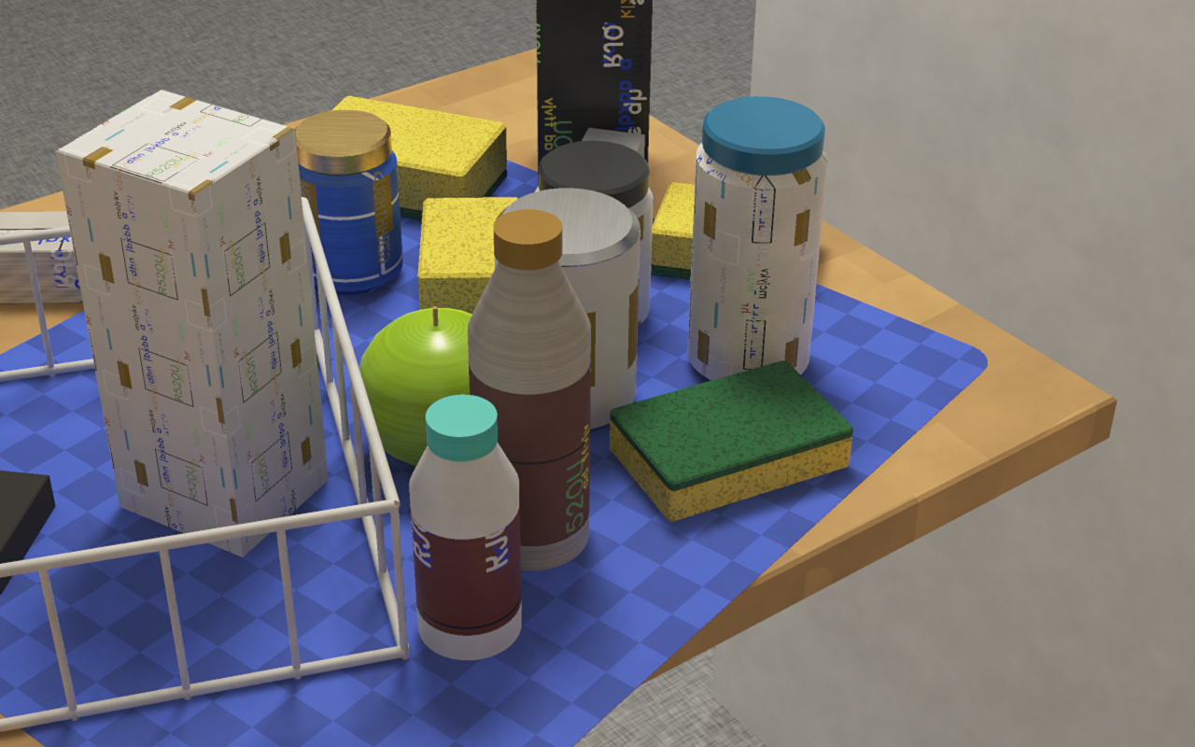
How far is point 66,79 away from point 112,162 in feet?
8.062

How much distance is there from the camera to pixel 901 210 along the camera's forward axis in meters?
1.417

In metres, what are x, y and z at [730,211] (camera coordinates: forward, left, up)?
(0.923, -0.067, 0.082)

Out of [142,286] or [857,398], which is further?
[857,398]

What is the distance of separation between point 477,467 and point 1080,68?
636 mm

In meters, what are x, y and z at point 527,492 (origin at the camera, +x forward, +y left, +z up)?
(0.840, 0.032, -0.055)

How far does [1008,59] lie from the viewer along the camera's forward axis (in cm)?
127.2

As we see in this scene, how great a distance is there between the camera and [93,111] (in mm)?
3006

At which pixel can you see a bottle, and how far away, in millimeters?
(466, 533), 775 millimeters

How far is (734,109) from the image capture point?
938 mm

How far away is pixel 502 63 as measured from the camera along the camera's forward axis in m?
1.322

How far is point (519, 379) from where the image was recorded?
31.66 inches

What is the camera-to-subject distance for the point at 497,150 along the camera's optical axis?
1.153 meters

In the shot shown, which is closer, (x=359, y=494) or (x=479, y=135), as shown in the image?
(x=359, y=494)

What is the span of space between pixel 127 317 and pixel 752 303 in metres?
0.318

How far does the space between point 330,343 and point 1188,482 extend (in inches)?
24.33

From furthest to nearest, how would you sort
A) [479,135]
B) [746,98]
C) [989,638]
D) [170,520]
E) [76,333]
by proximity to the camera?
[989,638], [479,135], [76,333], [746,98], [170,520]

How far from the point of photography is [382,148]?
1022 millimetres
